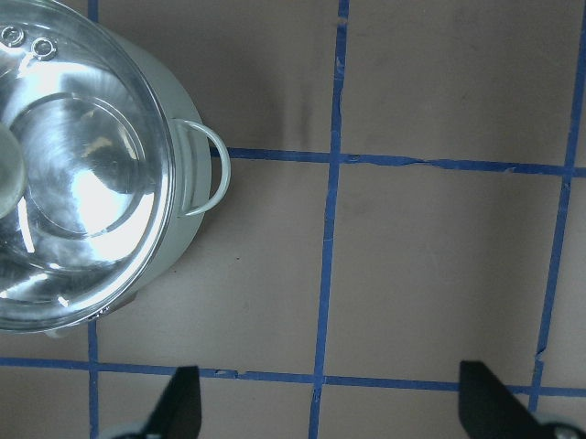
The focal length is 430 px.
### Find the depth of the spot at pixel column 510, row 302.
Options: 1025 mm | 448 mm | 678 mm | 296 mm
448 mm

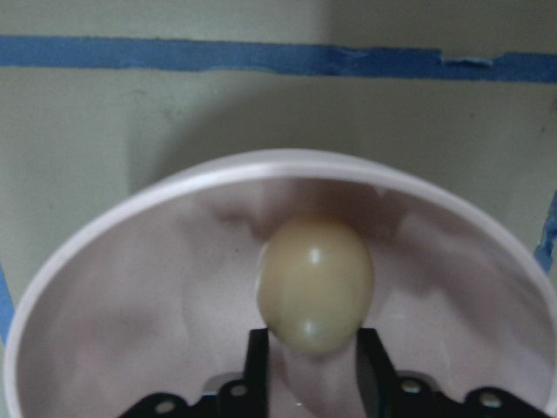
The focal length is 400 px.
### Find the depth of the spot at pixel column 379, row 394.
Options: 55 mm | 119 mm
119 mm

